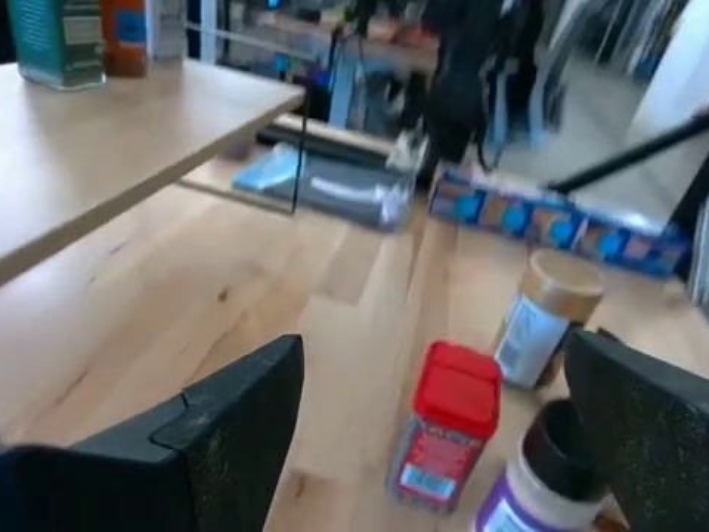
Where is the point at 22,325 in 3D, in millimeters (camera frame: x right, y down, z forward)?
(-242, 44, 363)

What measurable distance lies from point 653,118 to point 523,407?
13.955ft

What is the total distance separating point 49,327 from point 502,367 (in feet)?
1.14

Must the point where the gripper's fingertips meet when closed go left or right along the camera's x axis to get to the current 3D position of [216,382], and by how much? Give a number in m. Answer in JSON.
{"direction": "left", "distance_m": 0.041}

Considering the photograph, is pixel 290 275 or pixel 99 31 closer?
pixel 99 31

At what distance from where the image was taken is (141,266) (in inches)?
17.59

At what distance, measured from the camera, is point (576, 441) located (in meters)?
0.21

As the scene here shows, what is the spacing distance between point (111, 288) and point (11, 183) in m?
0.18

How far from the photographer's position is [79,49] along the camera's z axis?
36.6 cm

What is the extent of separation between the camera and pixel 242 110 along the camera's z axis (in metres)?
0.41

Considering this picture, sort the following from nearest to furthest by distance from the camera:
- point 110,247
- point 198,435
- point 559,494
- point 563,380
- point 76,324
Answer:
point 198,435 → point 559,494 → point 76,324 → point 563,380 → point 110,247

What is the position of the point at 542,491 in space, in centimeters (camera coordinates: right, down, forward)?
(8.8, 10.5, 21.5)

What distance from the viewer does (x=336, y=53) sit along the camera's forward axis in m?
2.22

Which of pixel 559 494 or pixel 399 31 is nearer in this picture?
pixel 559 494

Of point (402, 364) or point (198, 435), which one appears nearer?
point (198, 435)

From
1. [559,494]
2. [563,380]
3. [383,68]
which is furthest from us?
[383,68]

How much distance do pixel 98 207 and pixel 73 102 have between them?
0.522 ft

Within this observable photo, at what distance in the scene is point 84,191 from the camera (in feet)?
0.83

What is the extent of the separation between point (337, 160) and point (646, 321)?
18.69 inches

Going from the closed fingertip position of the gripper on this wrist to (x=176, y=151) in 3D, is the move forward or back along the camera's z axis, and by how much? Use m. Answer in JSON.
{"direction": "forward", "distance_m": 0.208}

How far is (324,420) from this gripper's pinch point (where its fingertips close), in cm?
24.6

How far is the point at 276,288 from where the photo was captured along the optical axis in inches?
17.86

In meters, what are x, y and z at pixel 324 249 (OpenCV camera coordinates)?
(-0.032, -0.018, 0.529)

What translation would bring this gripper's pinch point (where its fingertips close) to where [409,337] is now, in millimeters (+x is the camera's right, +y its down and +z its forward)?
(33, 44, 319)

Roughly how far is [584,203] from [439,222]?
0.21 m

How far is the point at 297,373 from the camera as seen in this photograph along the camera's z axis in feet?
0.34

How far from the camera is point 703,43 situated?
3400 millimetres
